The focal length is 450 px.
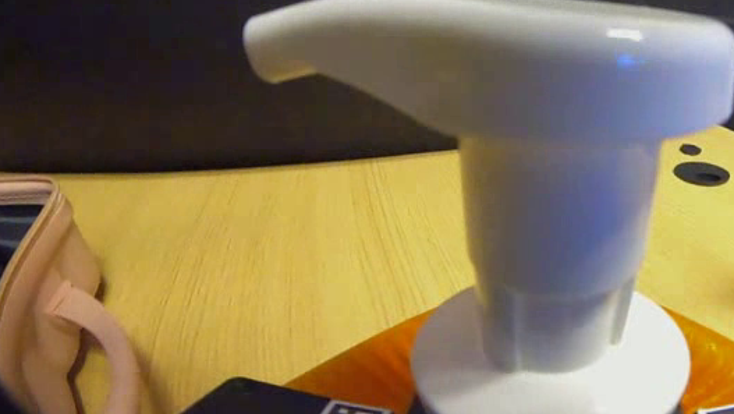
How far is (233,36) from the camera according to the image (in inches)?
13.10

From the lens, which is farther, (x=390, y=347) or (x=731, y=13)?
(x=731, y=13)

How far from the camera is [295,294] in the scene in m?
0.32

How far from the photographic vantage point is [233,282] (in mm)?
333

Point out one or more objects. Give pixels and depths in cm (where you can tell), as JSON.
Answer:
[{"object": "white pump bottle", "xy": [550, 247], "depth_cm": 5.8}, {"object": "suitcase", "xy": [32, 303]}]

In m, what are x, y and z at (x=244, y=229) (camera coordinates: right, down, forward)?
(-0.108, 0.026, 0.382)

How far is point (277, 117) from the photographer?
39.1 cm

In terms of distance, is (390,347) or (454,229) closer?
(390,347)

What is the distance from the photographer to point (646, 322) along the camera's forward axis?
87 mm

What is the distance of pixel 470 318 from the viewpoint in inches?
4.02

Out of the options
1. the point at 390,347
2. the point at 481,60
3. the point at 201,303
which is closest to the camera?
the point at 481,60

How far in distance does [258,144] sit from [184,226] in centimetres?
11.0

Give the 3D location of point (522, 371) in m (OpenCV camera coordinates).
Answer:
(0.028, 0.040, 0.083)

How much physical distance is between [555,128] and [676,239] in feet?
1.14

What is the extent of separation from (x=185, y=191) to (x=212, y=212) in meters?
0.05

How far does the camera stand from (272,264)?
348mm

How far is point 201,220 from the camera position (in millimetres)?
388

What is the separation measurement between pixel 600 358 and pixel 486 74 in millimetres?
73
